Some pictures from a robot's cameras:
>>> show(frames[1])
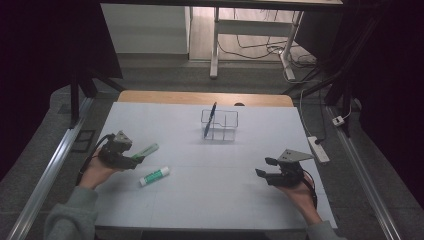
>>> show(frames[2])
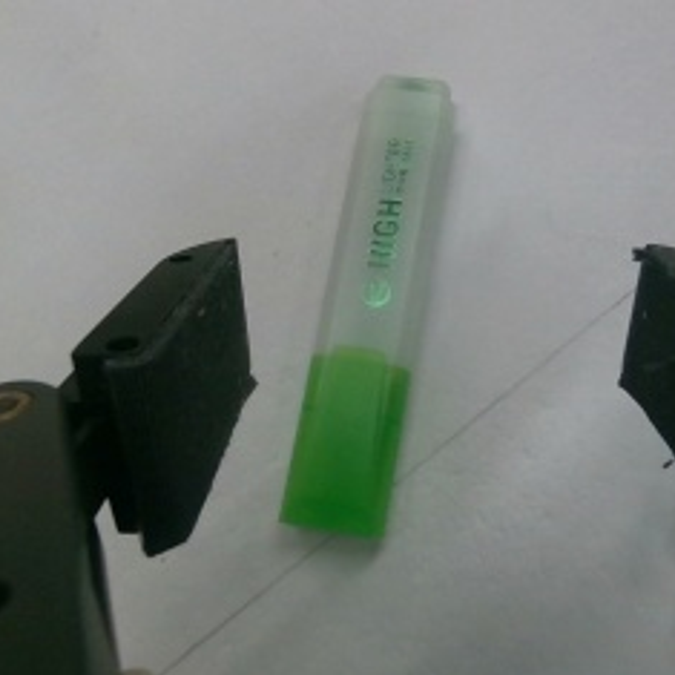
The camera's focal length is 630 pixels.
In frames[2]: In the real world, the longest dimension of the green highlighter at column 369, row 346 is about 0.115 m.
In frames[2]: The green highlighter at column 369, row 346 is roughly 0.023 m across.
